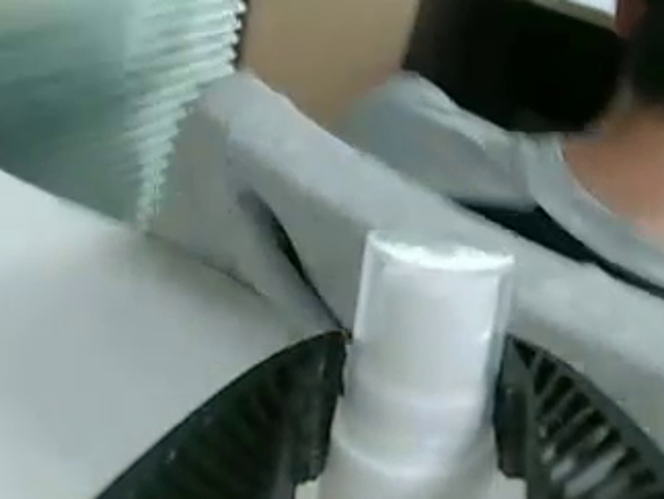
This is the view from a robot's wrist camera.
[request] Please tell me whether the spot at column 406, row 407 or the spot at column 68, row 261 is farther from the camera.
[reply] spot at column 68, row 261
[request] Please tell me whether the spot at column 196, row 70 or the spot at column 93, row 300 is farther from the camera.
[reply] spot at column 196, row 70
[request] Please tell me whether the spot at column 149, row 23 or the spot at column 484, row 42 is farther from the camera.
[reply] spot at column 484, row 42
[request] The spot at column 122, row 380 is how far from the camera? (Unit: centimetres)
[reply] 55.2
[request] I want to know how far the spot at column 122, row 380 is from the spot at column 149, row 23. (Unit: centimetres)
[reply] 55.0
